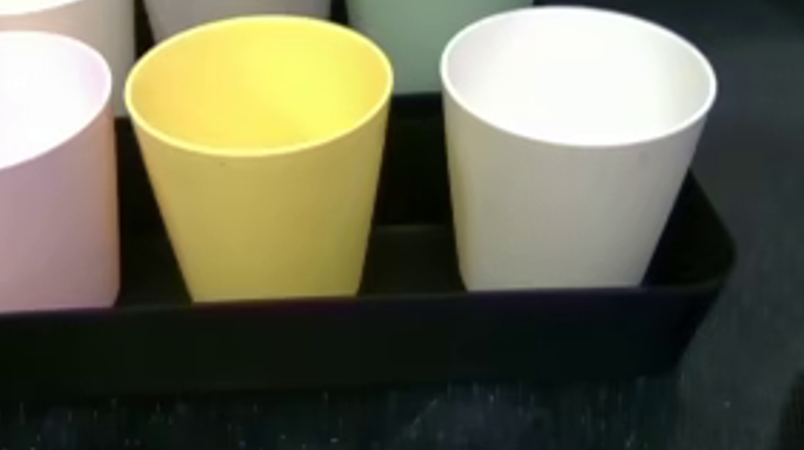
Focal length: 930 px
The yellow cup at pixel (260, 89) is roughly 6 centimetres across.
